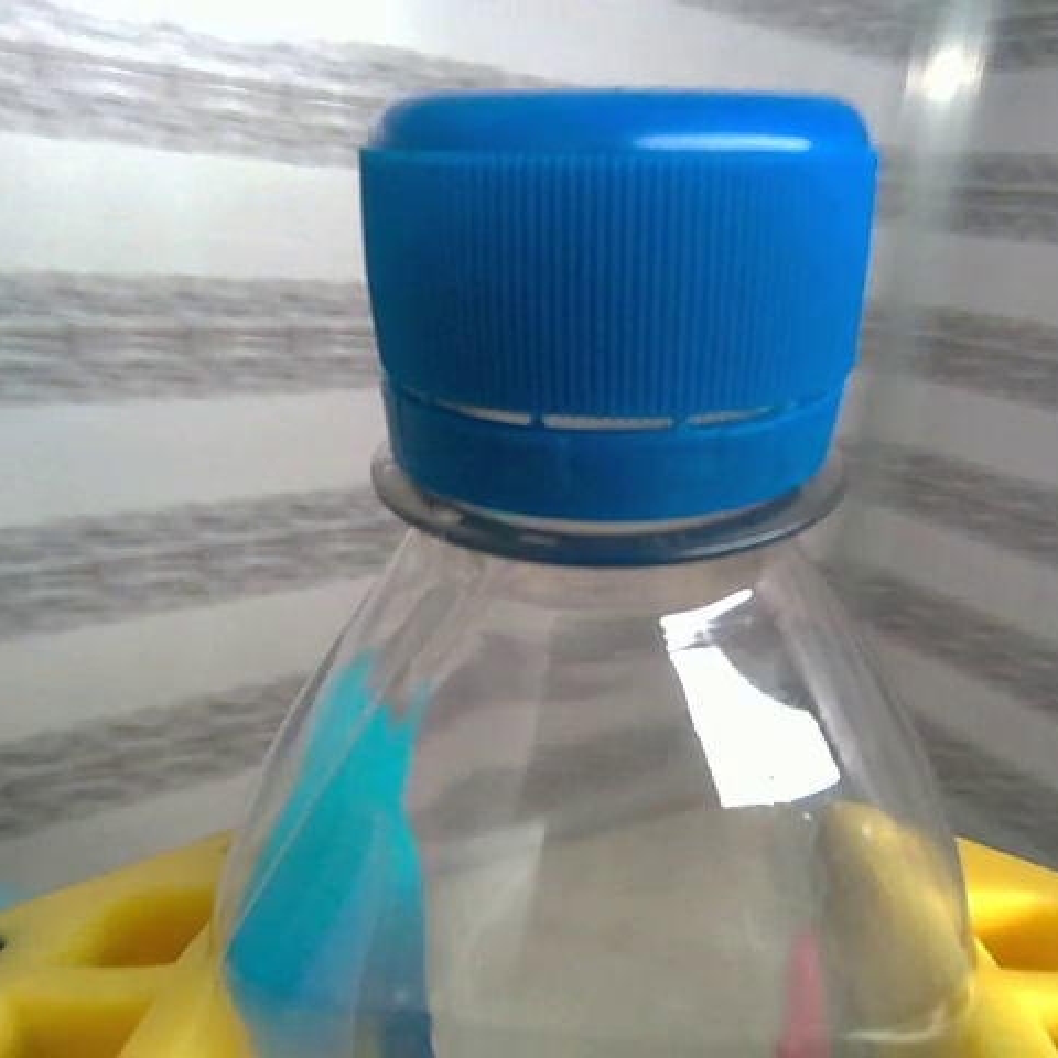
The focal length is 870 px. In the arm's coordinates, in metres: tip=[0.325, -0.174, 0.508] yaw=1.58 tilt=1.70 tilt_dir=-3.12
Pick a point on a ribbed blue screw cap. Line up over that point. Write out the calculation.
Ribbed blue screw cap: at (620, 287)
Going straight down, the gripper lands at: (590, 852)
Gap right in the picture ≈ -0.004 m
Gap up in the picture ≈ -0.007 m (measured parallel to the ground, though from here the point appears above the landing spot)
Picture right, in the arm's axes = (cos(yaw), sin(yaw)) = (cos(1.58), sin(1.58)) = (-0.009, 1.000)
Picture up, in the arm's axes = (-sin(yaw), cos(yaw)) = (-1.000, -0.009)
Move = gap right · picture right + gap up · picture up = -0.004 · (-0.009, 1.000) + (-0.007) · (-1.000, -0.009) = (0.007, -0.004) m
Goal = tip + move = (0.325, -0.174) + (0.007, -0.004) = (0.332, -0.178) m
Length of the move = √(0.007² + (-0.004)²) = 0.008 m
Lined up to begin with (within 0.02 m)? 0.008 < 0.02, so yes
